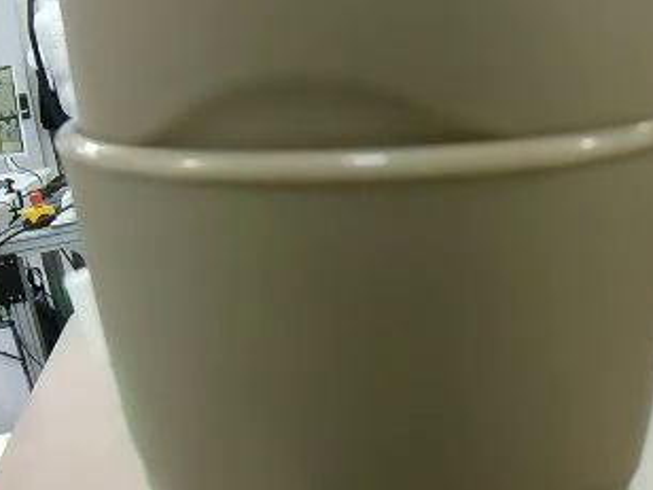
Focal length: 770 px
distance camera point <149, 121>
Measure in inches.
Answer:
2.7
distance camera point <410, 255>
Measure in inches.
Answer:
2.5
distance camera point <230, 60>
Measure in inches.
Answer:
2.5
distance camera point <342, 47>
Measure in inches.
Answer:
2.4
distance camera point <545, 361>
Measure in inches.
Answer:
2.7
distance camera point <598, 3>
Measure in inches.
Answer:
2.4
Is the separation between point <157, 353> and the camera under 2 inches?
Answer:
No.
